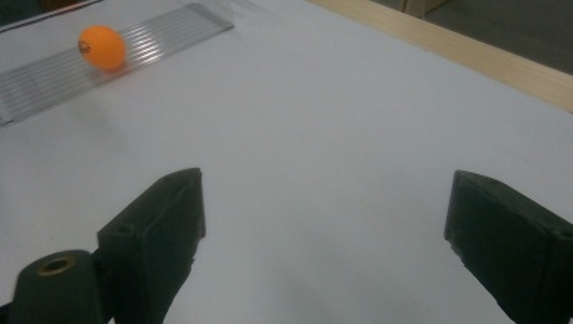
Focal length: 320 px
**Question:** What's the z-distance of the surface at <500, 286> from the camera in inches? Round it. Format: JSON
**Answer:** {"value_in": 3}

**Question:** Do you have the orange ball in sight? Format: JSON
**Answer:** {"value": true}

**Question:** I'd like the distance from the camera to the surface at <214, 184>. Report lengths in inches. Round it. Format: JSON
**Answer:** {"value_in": 9}

